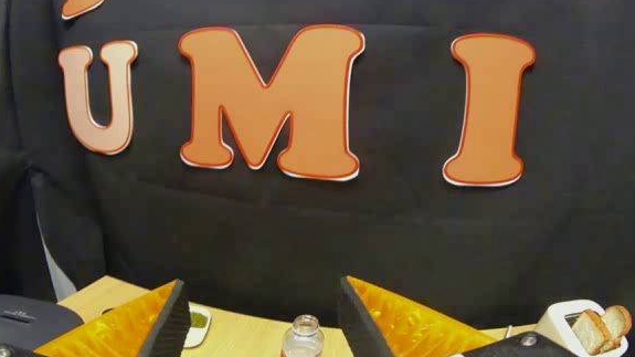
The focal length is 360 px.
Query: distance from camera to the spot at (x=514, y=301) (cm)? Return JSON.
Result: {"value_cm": 66.8}
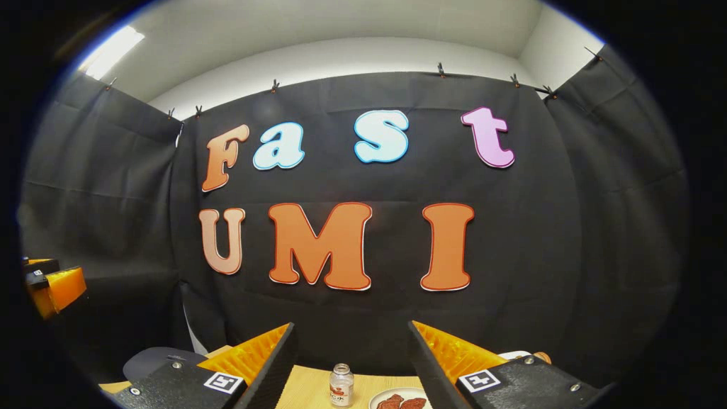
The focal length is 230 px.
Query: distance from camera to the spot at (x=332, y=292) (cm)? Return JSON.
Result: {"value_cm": 68.4}
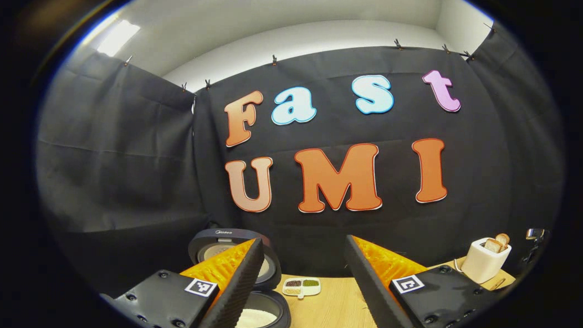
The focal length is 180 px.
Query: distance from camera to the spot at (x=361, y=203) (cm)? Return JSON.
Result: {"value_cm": 67.1}
